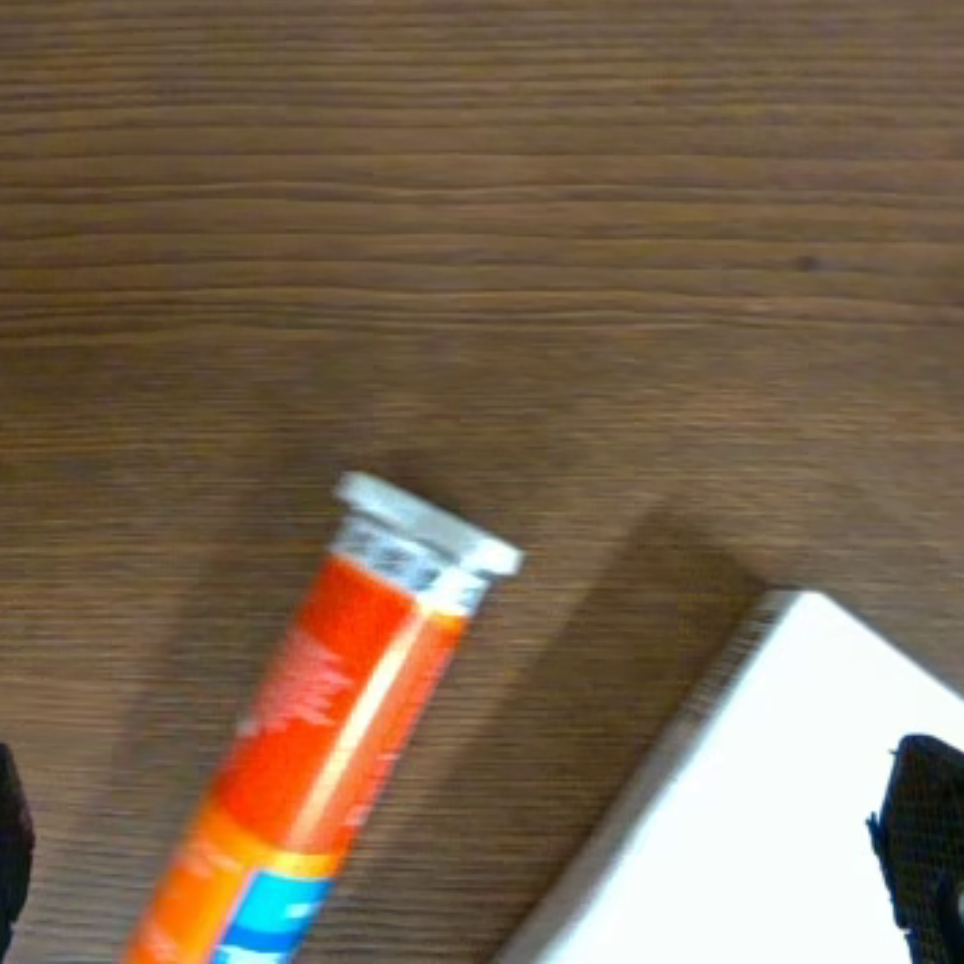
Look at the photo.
Input: What is the Euclidean distance from the gripper fingertips to the orange tube? Tell me briefly.
Output: The gap from the gripper tips to the orange tube is around 6.2 centimetres.
